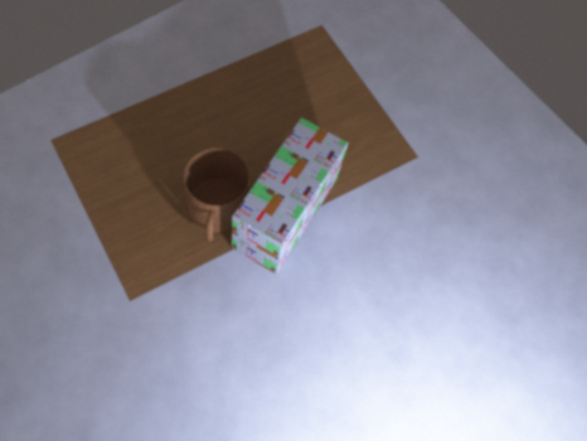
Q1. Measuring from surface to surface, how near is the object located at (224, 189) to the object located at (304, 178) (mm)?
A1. 11

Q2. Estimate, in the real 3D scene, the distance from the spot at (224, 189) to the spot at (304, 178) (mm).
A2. 166

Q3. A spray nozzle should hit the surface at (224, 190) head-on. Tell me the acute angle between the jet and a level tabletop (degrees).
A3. 90

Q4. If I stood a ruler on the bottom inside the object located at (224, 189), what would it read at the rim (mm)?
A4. 91

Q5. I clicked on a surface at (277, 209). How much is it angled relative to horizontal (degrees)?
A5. 0

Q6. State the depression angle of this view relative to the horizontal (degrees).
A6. 66

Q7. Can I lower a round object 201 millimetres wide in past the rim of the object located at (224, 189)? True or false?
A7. false

